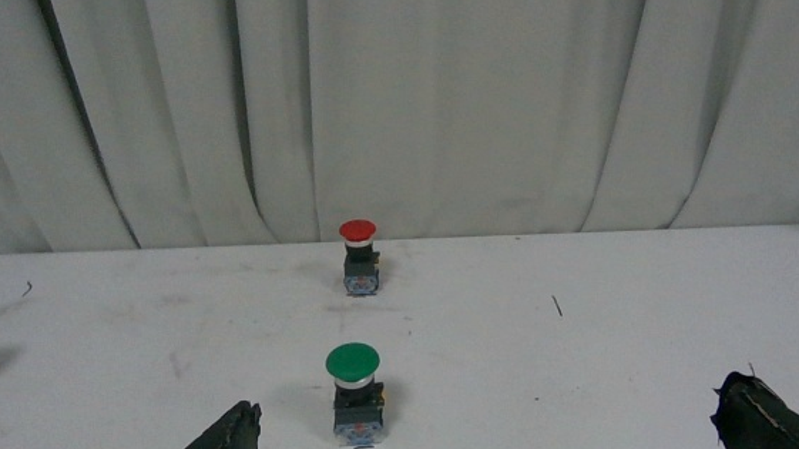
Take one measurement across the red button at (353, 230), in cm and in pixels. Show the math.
True size ≈ 3.7 cm
Endpoints: (339, 230), (375, 230)
Size in the image = 375 - 339 = 36 px
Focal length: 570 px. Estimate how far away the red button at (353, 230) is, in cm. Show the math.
Depth = focal length × true size / size in the image = 570 × 3.7 / 36 = 58.6 cm
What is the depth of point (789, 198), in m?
0.71
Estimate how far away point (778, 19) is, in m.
0.57
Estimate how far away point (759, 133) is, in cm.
64.9
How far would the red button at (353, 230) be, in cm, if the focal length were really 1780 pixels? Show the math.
Depth = focal length × true size / size in the image = 1780 × 3.7 / 36 = 182.9 cm
